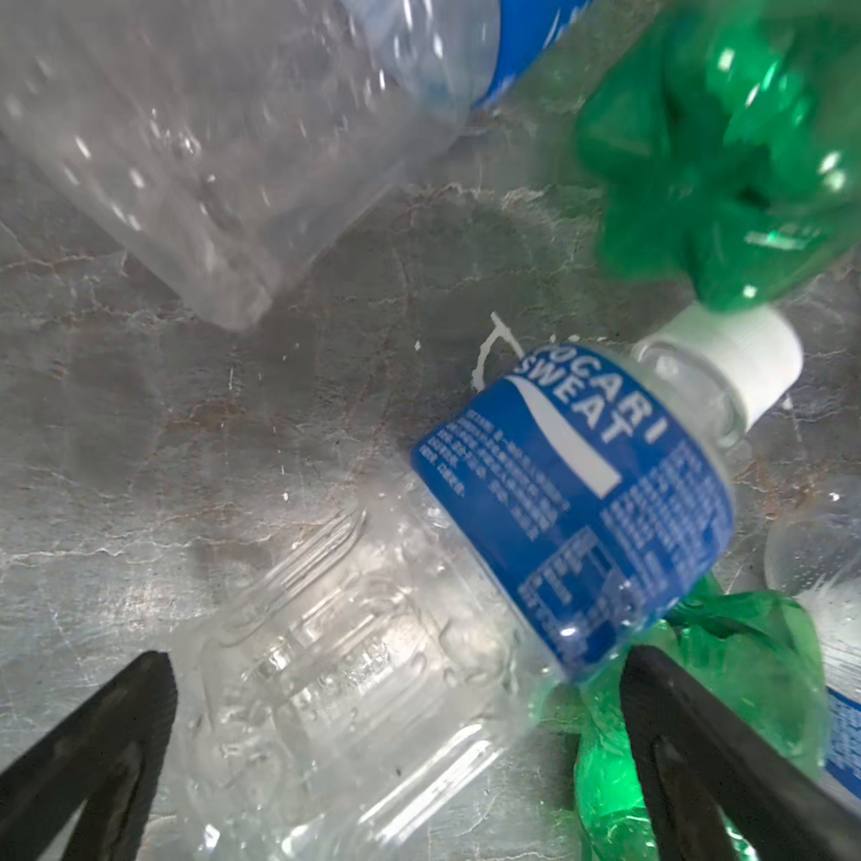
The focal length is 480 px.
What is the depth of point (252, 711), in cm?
14.6
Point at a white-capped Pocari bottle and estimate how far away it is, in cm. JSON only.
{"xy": [572, 507], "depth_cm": 9.1}
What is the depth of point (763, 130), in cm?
8.8
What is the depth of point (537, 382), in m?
0.104
